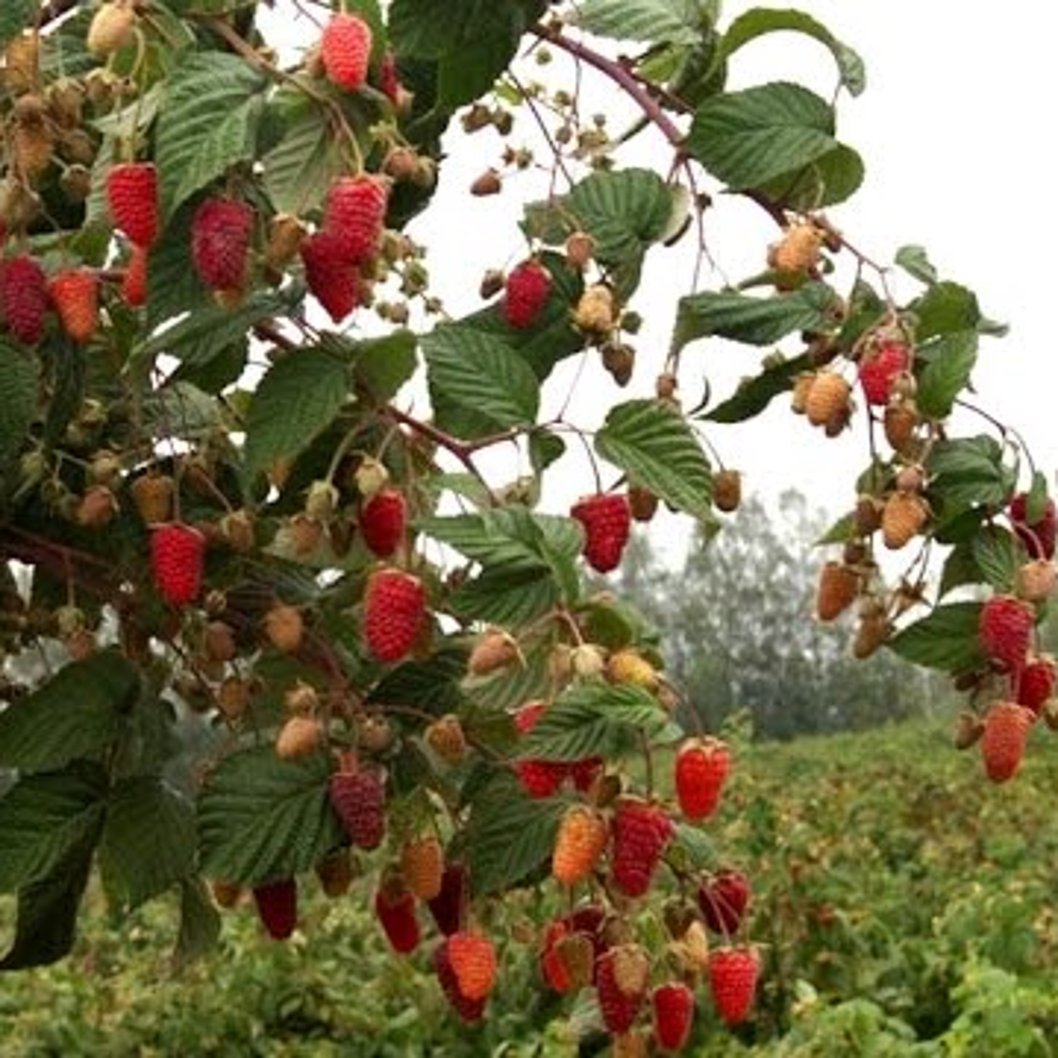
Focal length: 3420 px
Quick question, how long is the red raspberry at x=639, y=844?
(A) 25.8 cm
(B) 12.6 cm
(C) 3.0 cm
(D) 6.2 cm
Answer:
(C) 3.0 cm
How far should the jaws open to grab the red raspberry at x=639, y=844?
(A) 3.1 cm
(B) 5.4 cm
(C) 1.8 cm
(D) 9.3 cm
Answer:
(C) 1.8 cm
